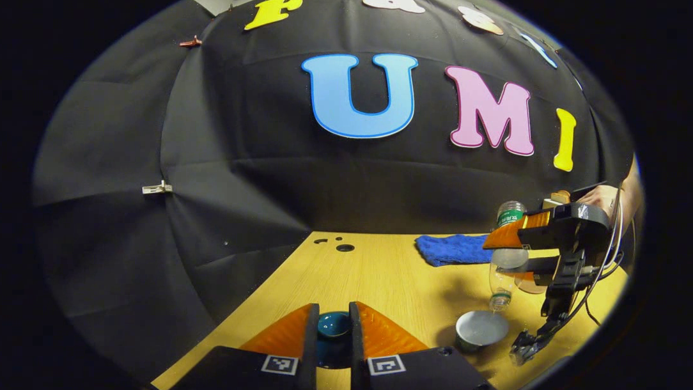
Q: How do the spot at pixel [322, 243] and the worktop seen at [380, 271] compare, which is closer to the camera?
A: The worktop seen at [380, 271]
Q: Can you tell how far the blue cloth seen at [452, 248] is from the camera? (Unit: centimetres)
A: About 48.5 cm
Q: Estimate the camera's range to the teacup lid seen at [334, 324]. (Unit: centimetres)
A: About 10.9 cm
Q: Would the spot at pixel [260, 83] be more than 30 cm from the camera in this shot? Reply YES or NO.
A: YES
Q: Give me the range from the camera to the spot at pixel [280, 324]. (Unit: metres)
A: About 0.097 m
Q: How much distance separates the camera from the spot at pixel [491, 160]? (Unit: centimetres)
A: About 51.2 cm
